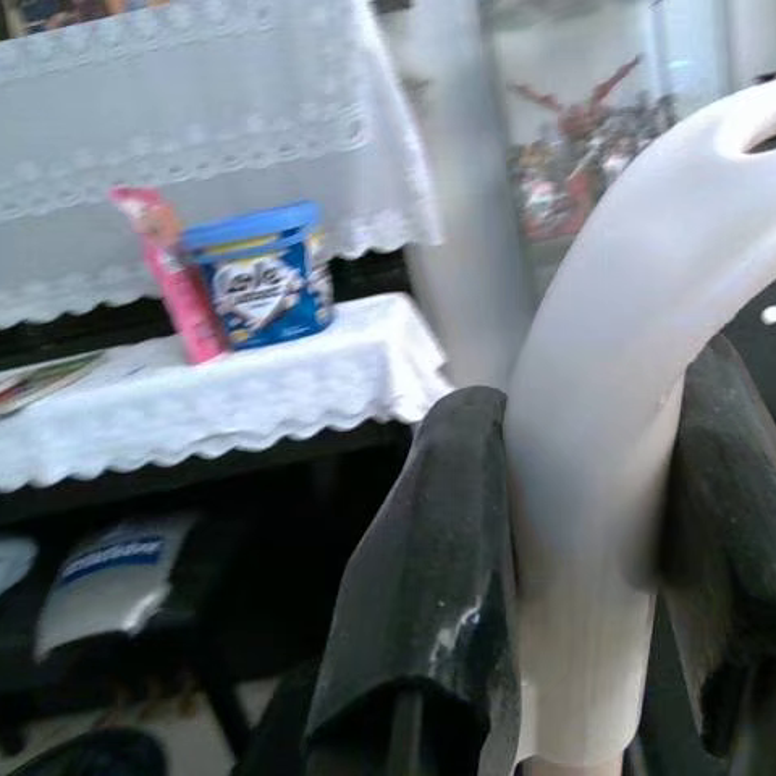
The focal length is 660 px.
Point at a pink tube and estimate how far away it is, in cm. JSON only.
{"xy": [164, 267], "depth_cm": 87.5}
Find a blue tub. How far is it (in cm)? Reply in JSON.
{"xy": [261, 270], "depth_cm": 89.7}
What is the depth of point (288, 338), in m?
0.927
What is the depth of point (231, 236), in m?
0.890
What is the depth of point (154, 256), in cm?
86.3
